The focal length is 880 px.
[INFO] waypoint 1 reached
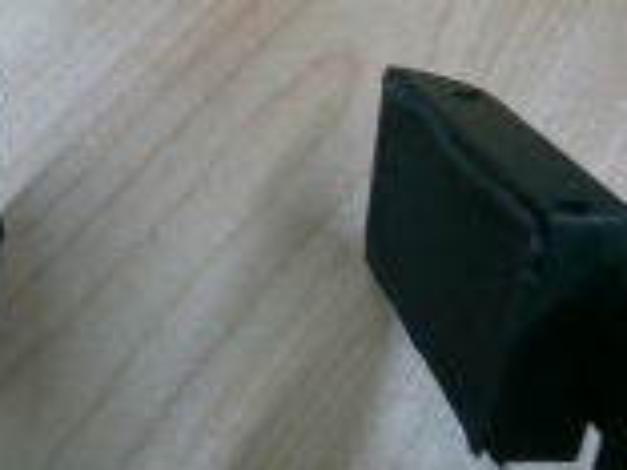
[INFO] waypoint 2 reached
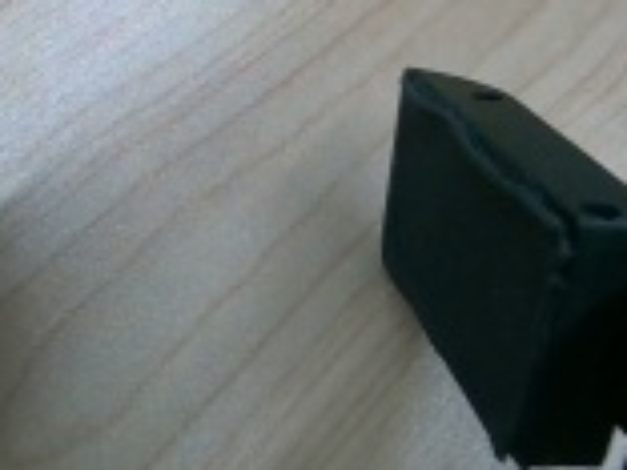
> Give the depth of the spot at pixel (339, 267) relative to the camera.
110 millimetres
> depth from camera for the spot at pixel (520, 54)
128 millimetres
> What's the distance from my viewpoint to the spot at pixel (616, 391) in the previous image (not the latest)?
78 millimetres
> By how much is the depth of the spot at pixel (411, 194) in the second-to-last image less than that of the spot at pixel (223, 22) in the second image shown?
27 millimetres
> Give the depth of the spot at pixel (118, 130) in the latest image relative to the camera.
111 millimetres
